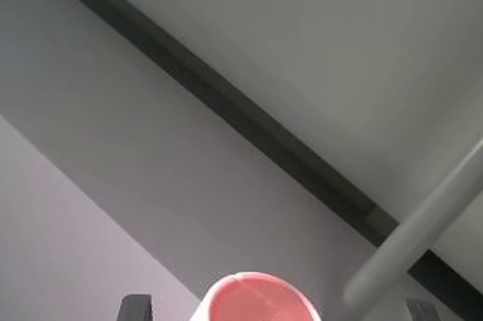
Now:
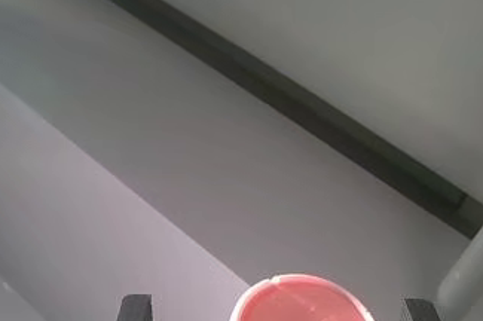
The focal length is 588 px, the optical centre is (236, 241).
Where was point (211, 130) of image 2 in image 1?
[141, 118]
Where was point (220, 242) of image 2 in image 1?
[145, 230]
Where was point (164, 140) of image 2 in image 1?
[94, 123]
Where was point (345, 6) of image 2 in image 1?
[282, 16]
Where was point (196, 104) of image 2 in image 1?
[128, 91]
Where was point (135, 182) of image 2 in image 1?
[63, 162]
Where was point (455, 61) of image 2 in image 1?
[377, 81]
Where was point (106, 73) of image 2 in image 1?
[37, 48]
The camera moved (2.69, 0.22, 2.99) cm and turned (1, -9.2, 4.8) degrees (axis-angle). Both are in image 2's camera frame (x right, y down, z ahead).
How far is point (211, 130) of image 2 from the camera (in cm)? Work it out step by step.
Match in image 1: (141, 118)
Lens distortion: small
Without the rotation = (141, 118) rotated by (-1, 9.2, -4.8) degrees = (227, 135)
Parallax in x = 227 − 211 = 16 px
Pixels from centre = 227 − 236 = -9 px
Depth = (focal length × move right − pixels from centre × move ahead) ÷ parallax = (588 × 2.69 − (-9) × 2.99) ÷ 16 = (1581.72 − (-26.91)) ÷ 16 = 1608.63 ÷ 16 = 100.5 cm
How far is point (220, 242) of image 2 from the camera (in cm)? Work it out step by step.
Match in image 1: (145, 230)
Lens distortion: small
Without the rotation = (145, 230) rotated by (-1, 9.2, -4.8) degrees = (240, 244)
Parallax in x = 240 − 220 = 20 px
Pixels from centre = 240 − 236 = 4 px
Depth = (focal length × move right − pixels from centre × move ahead) ÷ parallax = (588 × 2.69 − 4 × 2.99) ÷ 20 = (1581.72 − 11.96) ÷ 20 = 1569.76 ÷ 20 = 78.5 cm
